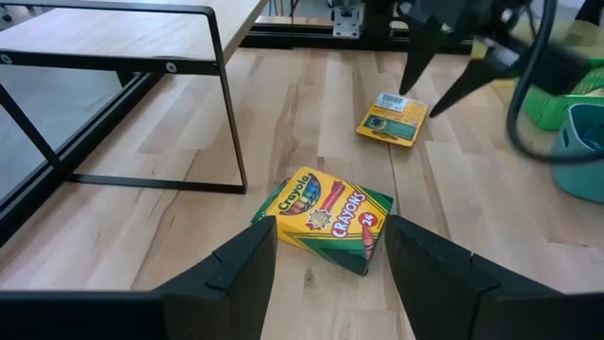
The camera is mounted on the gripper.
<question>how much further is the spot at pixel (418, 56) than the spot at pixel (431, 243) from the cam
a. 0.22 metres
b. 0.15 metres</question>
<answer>a</answer>
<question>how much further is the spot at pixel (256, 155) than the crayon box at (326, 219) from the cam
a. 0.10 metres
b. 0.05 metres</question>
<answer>a</answer>
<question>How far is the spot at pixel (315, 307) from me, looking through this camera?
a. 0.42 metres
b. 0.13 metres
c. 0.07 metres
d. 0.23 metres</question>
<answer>d</answer>
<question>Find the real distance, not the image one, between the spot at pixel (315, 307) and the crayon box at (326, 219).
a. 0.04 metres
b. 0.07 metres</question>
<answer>b</answer>
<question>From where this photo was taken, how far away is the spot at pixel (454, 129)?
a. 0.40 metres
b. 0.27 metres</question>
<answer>a</answer>
